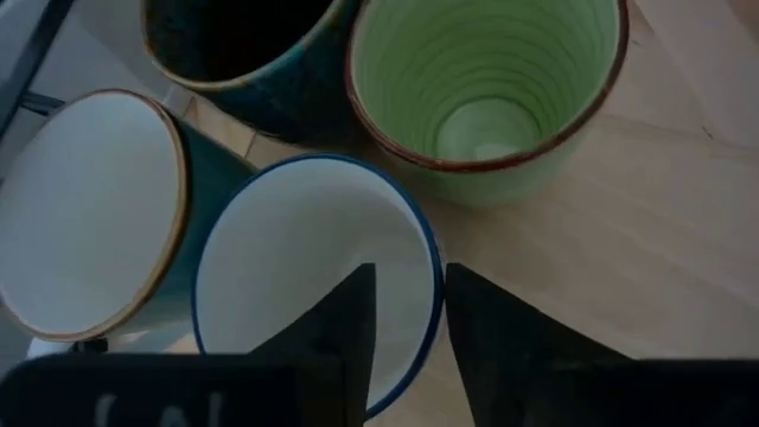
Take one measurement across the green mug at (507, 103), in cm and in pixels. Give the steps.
Real size ≈ 7.5 cm
Endpoints: (352, 103), (603, 103)
Size in pixels = 603 − 352 = 251 px
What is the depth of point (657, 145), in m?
0.188
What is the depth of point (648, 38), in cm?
23.8
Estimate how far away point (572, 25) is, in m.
0.135
